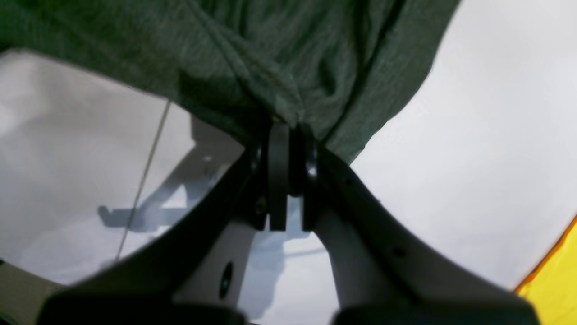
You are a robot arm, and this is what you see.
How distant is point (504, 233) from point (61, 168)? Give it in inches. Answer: 13.2 inches
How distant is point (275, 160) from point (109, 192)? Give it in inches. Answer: 4.9 inches
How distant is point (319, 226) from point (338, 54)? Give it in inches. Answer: 3.4 inches
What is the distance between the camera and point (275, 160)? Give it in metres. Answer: 0.092 metres
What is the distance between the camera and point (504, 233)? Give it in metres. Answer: 0.216 metres
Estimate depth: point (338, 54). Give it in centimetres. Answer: 12.4 centimetres
